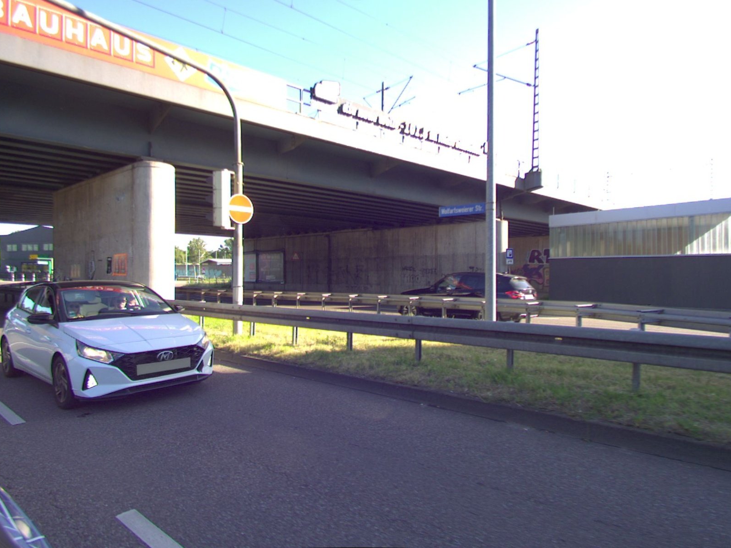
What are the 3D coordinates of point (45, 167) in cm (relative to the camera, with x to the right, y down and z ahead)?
(-1137, -368, 1605)

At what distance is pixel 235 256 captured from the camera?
43908 mm

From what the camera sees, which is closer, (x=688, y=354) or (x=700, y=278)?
(x=688, y=354)

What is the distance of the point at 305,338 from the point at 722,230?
21247 mm

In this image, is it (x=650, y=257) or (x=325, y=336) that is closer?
(x=325, y=336)

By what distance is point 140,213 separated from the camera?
13857 millimetres

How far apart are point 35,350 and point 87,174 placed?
13.4 m

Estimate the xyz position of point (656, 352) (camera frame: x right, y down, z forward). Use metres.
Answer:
(2.63, 0.69, 4.15)

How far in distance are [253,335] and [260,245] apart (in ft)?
110

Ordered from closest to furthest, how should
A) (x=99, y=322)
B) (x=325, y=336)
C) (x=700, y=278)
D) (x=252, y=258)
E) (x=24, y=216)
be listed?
1. (x=99, y=322)
2. (x=325, y=336)
3. (x=700, y=278)
4. (x=24, y=216)
5. (x=252, y=258)

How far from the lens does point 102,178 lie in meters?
15.6

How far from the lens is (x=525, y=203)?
1180 inches

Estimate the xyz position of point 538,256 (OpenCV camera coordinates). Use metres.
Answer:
(14.90, -1.42, 39.55)

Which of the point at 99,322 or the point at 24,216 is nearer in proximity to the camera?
the point at 99,322

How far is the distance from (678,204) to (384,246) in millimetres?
17296

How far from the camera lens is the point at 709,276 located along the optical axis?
21.1 m

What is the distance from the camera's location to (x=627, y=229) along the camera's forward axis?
76.8 feet

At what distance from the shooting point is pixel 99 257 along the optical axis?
51.4 feet

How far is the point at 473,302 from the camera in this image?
37.9ft

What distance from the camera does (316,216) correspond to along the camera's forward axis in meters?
30.9

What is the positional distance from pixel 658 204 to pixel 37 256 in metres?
83.3

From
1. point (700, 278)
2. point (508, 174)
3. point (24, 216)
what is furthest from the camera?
point (24, 216)

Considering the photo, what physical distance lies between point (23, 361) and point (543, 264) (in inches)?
1522
